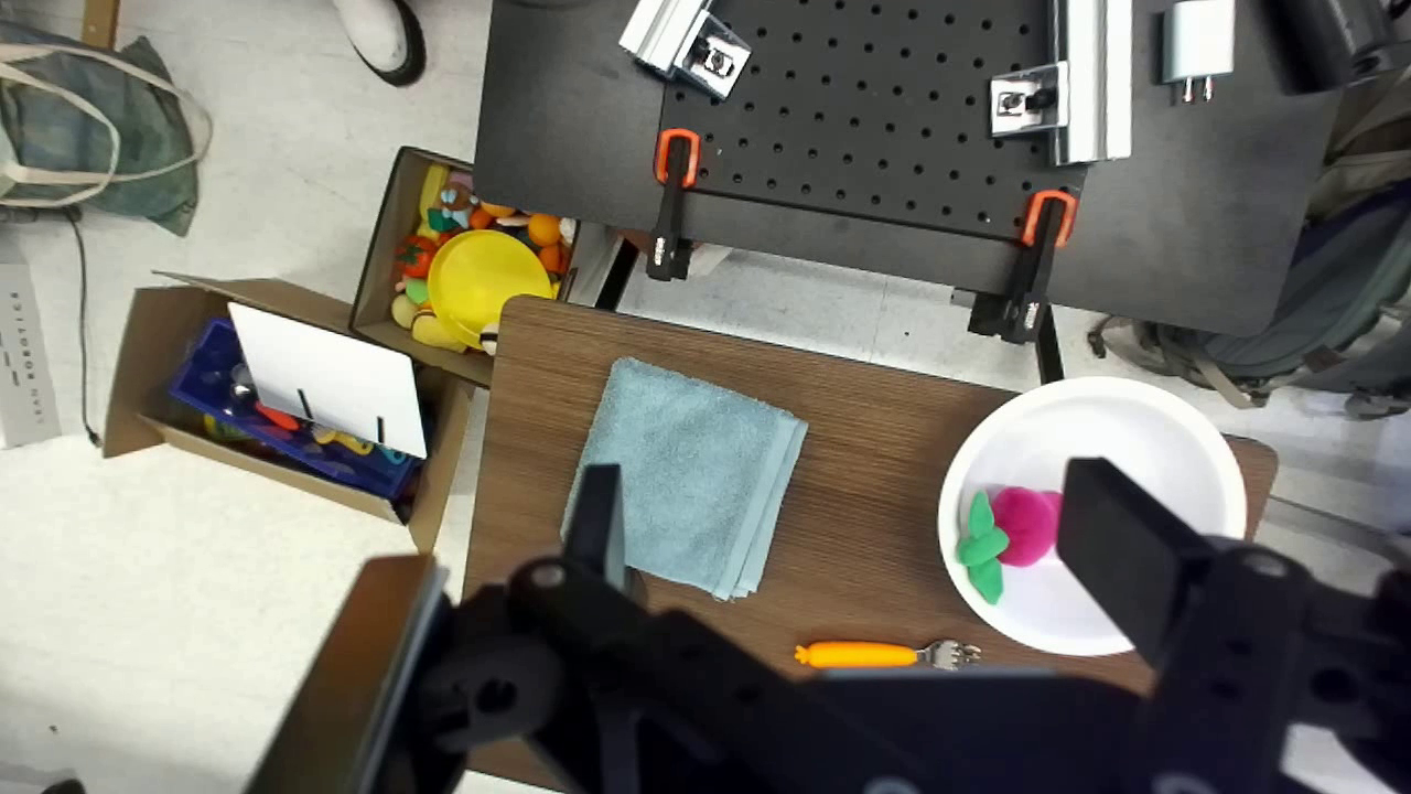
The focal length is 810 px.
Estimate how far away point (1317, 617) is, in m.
0.110
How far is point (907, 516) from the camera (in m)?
0.645
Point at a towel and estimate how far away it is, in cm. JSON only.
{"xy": [702, 444], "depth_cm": 62.5}
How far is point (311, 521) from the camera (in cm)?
147.9
